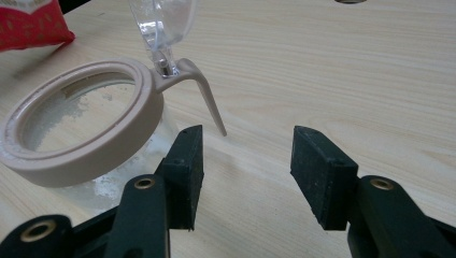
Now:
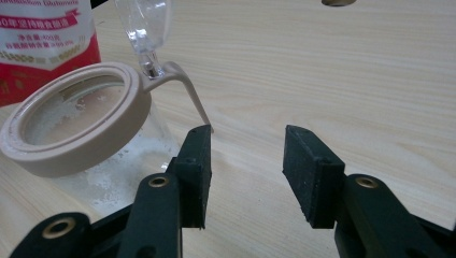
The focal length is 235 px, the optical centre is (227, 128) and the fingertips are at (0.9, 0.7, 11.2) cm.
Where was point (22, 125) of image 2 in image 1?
[19, 126]
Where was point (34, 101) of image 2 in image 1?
[34, 99]
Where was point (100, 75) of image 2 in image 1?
[106, 72]
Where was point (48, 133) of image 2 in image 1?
[49, 135]
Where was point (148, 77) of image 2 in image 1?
[162, 76]
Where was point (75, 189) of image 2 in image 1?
[80, 199]
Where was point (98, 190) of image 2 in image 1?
[104, 201]
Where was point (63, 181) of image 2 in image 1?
[67, 190]
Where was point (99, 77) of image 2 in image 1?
[105, 74]
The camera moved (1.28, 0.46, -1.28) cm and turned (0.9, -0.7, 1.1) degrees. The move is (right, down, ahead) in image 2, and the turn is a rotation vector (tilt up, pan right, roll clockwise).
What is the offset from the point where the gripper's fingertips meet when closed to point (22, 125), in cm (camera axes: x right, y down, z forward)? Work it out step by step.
In image 1: (19, 126)
Lens distortion: small
Without the rotation = (19, 126) rotated by (-0.9, 0.7, -1.1) degrees = (24, 134)
Shift in y = 134 − 125 = 9 px, too small to triangulate
Depth ≈ 13.0 cm
Right of the camera ≈ -11.5 cm
Down from the camera ≈ -0.2 cm
Offset = (right, down, depth) − fingertips = (-11.5, -0.2, 13.0) − (0.9, 0.7, 11.2) = (-12.4, -0.9, 1.8) cm
Is that point where the fingertips would close? no
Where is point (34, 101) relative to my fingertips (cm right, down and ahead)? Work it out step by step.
In image 1: (34, 99)
Lens distortion: small
Without the rotation = (34, 99) rotated by (-0.9, 0.7, -1.1) degrees = (39, 107)
Shift in y = 107 − 101 = 6 px, too small to triangulate
Depth ≈ 14.2 cm
Right of the camera ≈ -11.8 cm
Down from the camera ≈ -1.7 cm
Offset = (right, down, depth) − fingertips = (-11.8, -1.7, 14.2) − (0.9, 0.7, 11.2) = (-12.7, -2.4, 3.0) cm
Is that point where the fingertips would close? no
